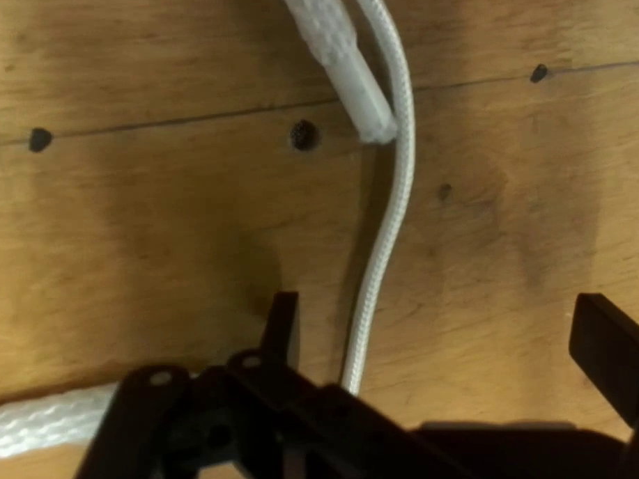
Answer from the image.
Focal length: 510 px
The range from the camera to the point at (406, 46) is 5.9 inches.
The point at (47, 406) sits 6.0 inches from the camera.
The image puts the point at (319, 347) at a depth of 6.8 inches.
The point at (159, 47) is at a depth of 5.4 inches.
